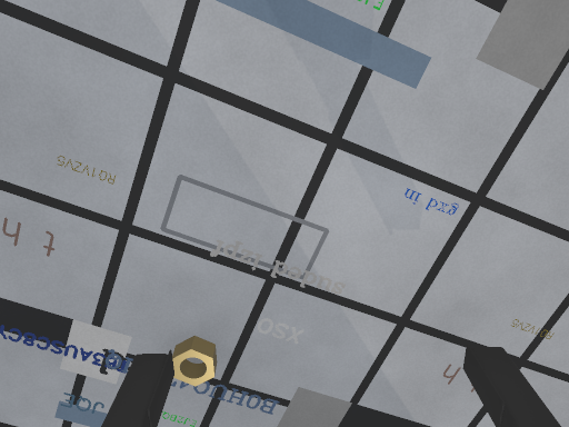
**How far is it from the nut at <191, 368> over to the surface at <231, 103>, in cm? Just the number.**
10.7

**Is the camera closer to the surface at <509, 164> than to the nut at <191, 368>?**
Yes

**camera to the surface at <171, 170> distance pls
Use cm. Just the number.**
14.9

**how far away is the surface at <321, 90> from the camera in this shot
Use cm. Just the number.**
14.0

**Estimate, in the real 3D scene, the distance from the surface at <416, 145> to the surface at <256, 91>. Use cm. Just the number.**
5.6

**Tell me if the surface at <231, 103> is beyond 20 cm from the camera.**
No

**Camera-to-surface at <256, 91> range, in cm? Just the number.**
14.0

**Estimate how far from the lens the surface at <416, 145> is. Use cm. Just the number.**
14.8

